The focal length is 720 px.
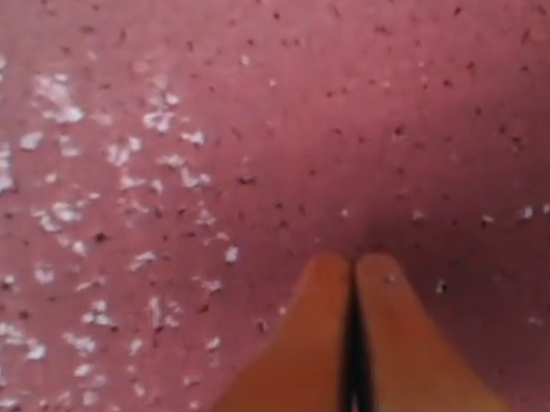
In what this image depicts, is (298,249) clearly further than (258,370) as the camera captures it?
Yes

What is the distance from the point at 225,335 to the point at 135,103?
0.149 feet

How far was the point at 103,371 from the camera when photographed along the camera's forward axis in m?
0.140

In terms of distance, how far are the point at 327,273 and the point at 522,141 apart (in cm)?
5.1

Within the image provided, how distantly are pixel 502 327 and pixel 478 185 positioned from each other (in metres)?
0.027

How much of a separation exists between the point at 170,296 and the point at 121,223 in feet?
0.053

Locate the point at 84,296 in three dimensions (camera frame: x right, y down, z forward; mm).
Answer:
(-34, 16, 138)

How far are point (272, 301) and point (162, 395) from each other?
2.6 cm

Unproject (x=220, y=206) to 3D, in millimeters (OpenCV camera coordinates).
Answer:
(-10, 0, 135)

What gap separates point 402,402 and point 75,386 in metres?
0.080

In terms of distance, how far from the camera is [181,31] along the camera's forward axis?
5.15 inches

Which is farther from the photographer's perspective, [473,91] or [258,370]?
[473,91]

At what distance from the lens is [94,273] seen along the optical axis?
137 millimetres

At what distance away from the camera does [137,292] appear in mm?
138

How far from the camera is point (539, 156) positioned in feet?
0.435

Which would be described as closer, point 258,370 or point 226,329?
point 258,370

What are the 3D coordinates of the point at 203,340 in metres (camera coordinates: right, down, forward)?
(-0.013, 0.024, 0.139)

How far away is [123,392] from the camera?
140 mm

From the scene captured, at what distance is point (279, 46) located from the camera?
0.131m

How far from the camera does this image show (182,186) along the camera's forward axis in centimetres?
13.5

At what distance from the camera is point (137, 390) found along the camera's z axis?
0.460ft
